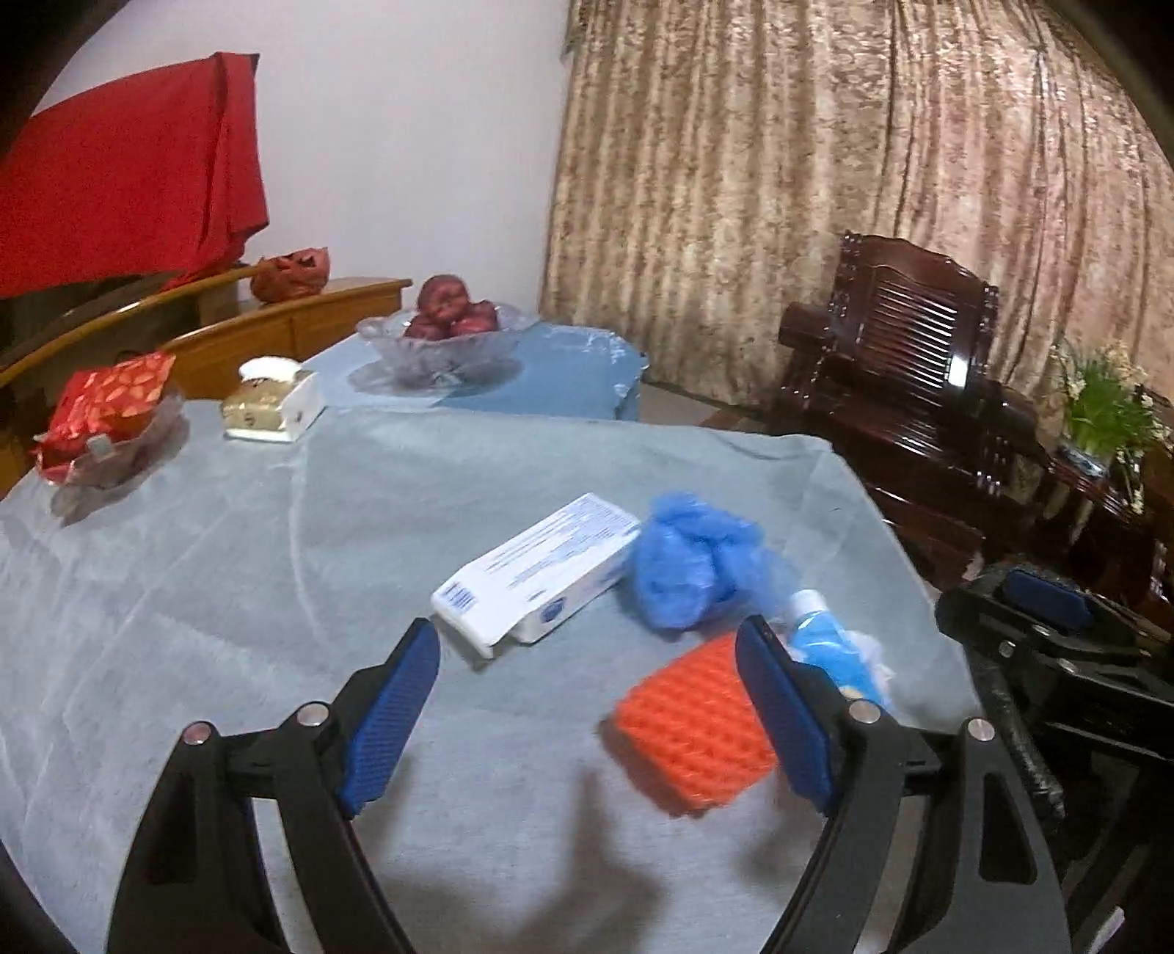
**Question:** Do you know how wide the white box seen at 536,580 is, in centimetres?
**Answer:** About 5.8 centimetres.

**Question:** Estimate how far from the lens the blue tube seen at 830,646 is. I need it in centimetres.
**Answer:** About 21.2 centimetres.

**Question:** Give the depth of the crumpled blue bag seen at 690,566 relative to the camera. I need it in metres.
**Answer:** That's 0.248 metres.

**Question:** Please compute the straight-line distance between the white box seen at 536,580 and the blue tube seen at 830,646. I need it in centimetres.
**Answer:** Just about 16.8 centimetres.

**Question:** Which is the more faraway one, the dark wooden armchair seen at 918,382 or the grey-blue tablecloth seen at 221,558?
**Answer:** The dark wooden armchair is further away.

